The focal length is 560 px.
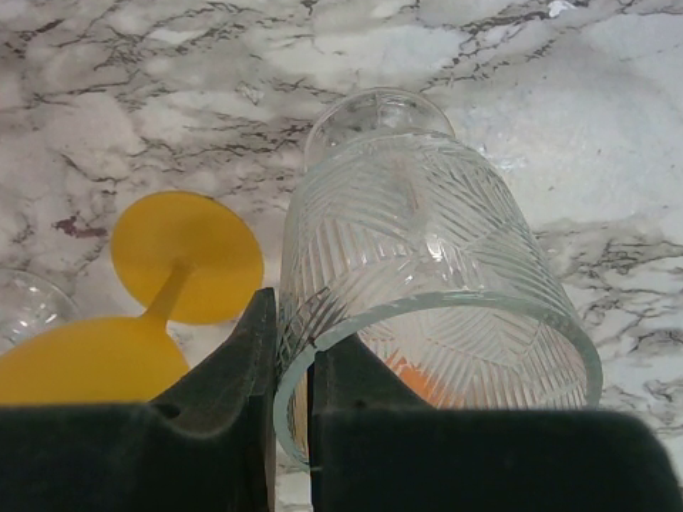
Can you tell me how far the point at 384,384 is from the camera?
0.086 m

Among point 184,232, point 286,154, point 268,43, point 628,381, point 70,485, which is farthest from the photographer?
point 628,381

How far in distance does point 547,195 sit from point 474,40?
0.076m

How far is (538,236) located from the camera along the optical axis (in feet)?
0.840

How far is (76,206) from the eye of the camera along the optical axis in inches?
10.22

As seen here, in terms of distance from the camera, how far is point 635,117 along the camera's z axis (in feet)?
0.740

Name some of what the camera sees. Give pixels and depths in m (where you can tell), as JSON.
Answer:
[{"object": "yellow plastic goblet", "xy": [185, 255], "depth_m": 0.267}, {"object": "patterned wine glass", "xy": [438, 272]}]

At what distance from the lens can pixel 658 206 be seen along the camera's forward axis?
0.246 m

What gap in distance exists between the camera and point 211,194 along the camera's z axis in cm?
25.3

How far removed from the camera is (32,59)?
224mm

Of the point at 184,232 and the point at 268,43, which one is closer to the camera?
the point at 268,43

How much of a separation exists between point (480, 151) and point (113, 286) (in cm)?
19.1

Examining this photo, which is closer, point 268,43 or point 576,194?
point 268,43

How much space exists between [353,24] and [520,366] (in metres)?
0.145

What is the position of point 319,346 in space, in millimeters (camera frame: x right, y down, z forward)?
(-4, 17, 106)

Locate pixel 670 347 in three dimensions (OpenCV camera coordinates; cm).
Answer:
(16.6, 4.6, 28.5)

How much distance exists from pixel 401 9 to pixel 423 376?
0.138 metres

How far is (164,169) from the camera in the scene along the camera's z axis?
24.8 centimetres
